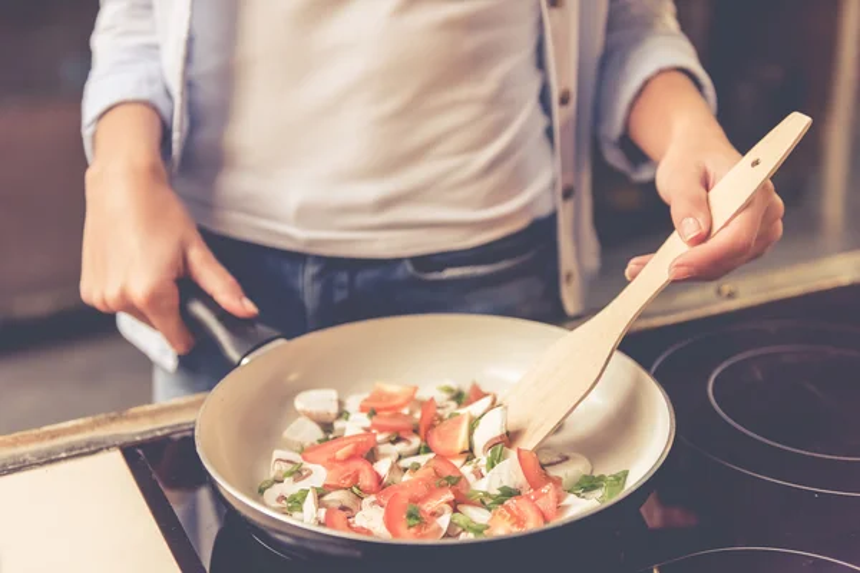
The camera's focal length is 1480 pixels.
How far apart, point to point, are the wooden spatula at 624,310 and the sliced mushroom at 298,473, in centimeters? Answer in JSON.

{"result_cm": 20.7}

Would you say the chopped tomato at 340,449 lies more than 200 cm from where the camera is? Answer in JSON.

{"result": false}

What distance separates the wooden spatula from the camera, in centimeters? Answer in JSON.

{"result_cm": 85.1}

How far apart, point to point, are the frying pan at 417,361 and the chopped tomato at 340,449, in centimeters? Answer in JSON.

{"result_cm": 12.9}

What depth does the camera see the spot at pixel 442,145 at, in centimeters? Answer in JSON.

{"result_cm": 99.9}

